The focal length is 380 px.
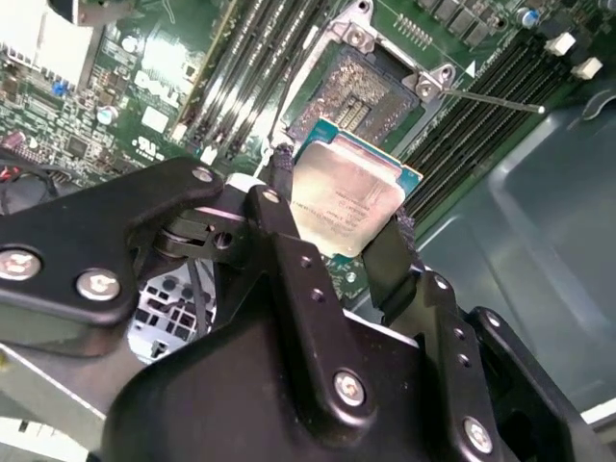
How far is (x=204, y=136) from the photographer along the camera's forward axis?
0.721 ft

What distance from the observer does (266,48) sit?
198mm

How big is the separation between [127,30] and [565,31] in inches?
8.59

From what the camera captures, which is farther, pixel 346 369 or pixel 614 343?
pixel 614 343

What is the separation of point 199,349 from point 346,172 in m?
0.09

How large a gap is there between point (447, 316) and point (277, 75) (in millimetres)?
160

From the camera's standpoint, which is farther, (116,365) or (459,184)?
(459,184)

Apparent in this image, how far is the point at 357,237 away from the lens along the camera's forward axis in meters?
0.15

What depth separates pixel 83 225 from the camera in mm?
69

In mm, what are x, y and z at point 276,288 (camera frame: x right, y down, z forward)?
(-6, 12, 80)

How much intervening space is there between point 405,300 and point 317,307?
5.6 centimetres

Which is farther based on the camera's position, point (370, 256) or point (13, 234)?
point (370, 256)

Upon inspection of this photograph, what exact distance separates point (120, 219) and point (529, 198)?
20.1cm

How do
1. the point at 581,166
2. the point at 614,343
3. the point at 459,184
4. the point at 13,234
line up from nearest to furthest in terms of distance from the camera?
the point at 13,234 < the point at 614,343 < the point at 581,166 < the point at 459,184

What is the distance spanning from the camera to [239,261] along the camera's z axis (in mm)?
110

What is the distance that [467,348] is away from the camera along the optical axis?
0.09m

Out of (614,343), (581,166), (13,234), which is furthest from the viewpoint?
(581,166)

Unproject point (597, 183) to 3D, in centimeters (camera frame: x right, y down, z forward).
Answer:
(13.1, -2.1, 17.1)

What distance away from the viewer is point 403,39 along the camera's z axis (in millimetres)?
195

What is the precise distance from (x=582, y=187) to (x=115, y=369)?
0.663ft

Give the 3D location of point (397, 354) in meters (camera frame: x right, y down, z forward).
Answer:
(0.021, 0.028, 0.086)

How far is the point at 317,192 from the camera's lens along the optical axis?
5.64 inches

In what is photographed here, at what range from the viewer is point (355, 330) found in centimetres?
8.6
